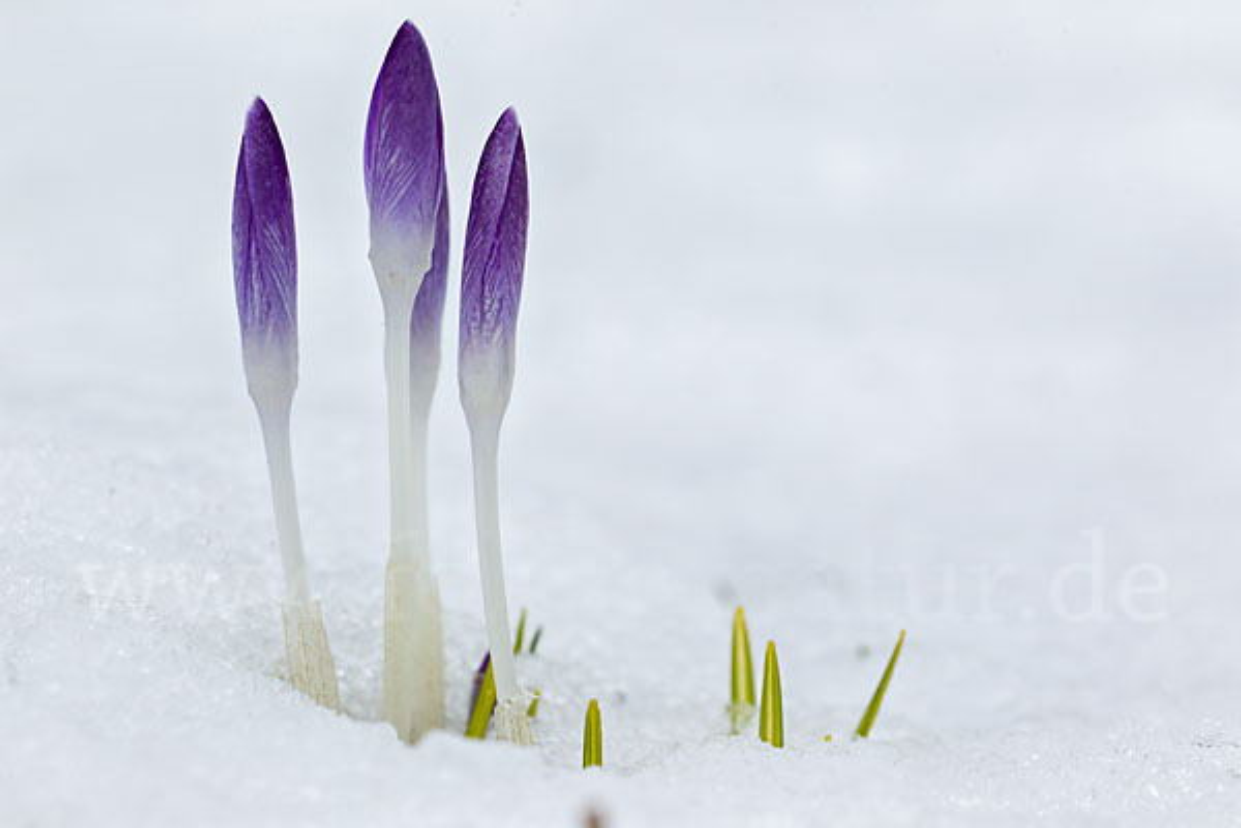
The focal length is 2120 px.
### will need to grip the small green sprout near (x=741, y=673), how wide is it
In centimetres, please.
roughly 0.3 cm

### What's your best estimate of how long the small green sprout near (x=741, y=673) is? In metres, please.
0.018 m or so.

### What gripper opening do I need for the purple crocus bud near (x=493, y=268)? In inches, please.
Best guess: 0.3 in.

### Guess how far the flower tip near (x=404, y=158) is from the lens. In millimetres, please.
About 274 mm.

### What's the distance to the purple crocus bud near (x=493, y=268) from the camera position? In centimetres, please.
It's 27.6 cm away.

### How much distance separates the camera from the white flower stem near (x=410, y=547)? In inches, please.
I'd say 11.3 in.

